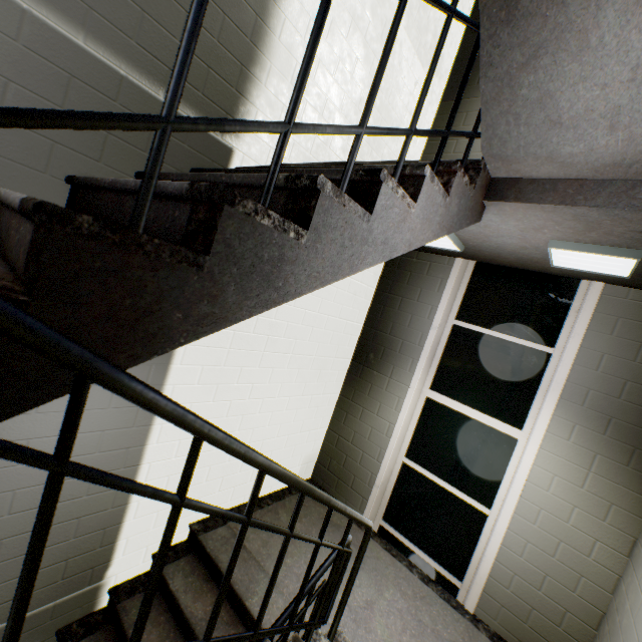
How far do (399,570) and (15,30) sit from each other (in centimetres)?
485

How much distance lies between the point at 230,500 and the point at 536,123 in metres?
3.94

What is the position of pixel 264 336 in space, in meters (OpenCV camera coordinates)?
(-0.54, 0.15, 3.06)

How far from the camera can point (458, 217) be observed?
6.11 ft

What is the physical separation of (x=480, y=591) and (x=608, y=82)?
13.1 ft

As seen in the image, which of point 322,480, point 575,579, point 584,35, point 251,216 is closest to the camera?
point 251,216

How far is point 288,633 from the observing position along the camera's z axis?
5.42 ft

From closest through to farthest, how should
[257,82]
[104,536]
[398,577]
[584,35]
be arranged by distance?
[584,35]
[257,82]
[104,536]
[398,577]

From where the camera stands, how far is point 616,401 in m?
2.71

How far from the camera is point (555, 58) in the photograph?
1348mm

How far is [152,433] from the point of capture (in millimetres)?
2502

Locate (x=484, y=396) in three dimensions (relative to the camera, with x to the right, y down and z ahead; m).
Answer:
(1.77, 0.82, 3.49)

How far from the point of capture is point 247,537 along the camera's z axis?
312cm

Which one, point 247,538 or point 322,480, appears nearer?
point 247,538

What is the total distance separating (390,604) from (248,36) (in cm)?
468

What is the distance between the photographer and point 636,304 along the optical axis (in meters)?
2.72

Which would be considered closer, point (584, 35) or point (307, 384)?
point (584, 35)

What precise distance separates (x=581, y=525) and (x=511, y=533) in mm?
578

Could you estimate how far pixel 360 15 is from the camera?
110 inches

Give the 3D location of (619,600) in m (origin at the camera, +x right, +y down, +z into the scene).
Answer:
(2.24, 2.09, 2.41)

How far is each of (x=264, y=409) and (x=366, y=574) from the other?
189cm

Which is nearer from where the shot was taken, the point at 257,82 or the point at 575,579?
the point at 257,82

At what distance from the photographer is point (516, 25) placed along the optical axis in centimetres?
134
